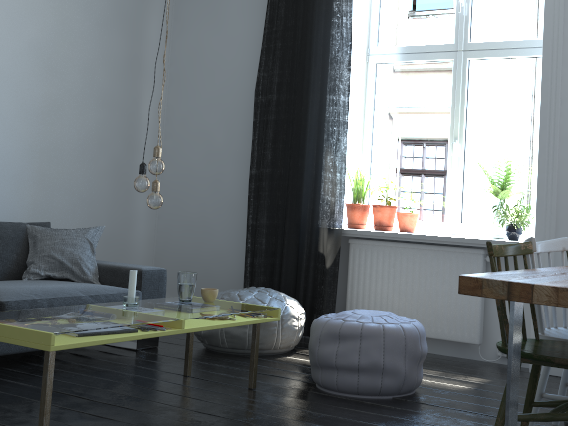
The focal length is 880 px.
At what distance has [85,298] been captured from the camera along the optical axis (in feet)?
16.4

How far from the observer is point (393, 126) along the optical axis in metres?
6.39

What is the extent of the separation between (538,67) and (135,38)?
3.04m

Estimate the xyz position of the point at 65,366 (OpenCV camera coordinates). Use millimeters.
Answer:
(-1136, 797, 4836)

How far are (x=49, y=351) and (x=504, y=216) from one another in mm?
3101

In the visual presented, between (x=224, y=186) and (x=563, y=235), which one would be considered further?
(x=224, y=186)

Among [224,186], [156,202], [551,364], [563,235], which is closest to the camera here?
[551,364]

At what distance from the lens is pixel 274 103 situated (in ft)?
20.4

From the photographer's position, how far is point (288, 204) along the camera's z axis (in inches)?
241

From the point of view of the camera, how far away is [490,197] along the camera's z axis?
19.4 ft

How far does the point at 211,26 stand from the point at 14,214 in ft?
6.72

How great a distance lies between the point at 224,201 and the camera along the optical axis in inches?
263

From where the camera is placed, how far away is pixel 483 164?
5.95 m

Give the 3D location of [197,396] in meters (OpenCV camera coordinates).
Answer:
(-0.39, 0.85, 4.25)

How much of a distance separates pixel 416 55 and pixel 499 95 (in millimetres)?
728

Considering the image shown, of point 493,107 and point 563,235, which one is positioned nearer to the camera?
point 563,235

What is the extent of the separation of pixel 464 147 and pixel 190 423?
3106mm

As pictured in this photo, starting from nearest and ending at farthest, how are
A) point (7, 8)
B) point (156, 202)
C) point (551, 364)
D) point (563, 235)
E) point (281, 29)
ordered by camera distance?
point (551, 364)
point (156, 202)
point (563, 235)
point (7, 8)
point (281, 29)

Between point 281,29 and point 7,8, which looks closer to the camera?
point 7,8

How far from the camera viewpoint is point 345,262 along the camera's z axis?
6164 mm

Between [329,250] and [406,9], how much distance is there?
1902 mm

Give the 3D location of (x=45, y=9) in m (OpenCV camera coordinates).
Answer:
(-1.62, -1.40, 6.07)

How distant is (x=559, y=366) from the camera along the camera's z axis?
3.10m
